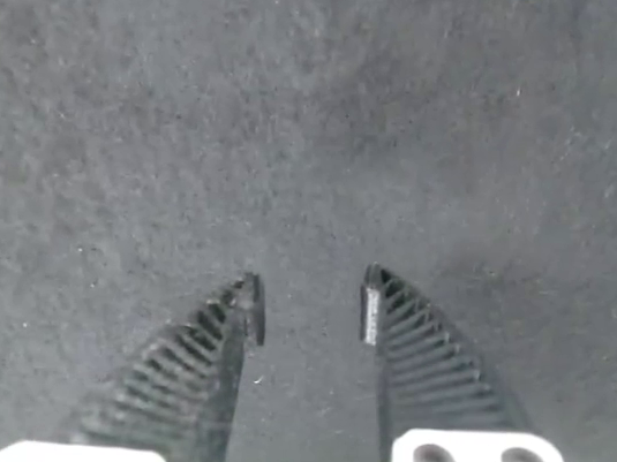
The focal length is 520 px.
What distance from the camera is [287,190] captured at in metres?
0.15

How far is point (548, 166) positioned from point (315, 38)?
0.249 ft

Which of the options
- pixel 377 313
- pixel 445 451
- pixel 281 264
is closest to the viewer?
pixel 445 451

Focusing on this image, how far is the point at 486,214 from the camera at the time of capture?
15.7 cm

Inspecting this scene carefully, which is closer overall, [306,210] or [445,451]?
[445,451]

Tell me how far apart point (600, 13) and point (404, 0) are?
0.05m

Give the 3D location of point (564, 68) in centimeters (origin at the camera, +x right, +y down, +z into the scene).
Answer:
(6.9, -4.4, 14.2)

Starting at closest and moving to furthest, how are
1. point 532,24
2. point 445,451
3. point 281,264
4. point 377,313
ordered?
point 445,451
point 377,313
point 532,24
point 281,264

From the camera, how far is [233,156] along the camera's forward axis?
148mm

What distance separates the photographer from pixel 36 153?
0.15m

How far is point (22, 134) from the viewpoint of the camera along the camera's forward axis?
146mm

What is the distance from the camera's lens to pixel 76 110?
5.67 inches

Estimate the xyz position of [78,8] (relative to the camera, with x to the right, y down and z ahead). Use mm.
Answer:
(-60, -59, 135)

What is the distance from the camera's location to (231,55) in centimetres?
13.9

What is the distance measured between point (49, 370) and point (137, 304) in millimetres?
40

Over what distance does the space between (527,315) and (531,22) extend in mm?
89

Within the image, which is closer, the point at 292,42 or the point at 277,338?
the point at 292,42

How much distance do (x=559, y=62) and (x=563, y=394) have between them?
110mm

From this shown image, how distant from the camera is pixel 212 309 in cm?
11.4

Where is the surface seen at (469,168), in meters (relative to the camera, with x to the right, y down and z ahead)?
(0.047, -0.018, 0.152)

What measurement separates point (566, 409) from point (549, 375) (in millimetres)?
17

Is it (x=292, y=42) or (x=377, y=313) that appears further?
(x=292, y=42)

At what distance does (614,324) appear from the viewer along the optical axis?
0.563 ft
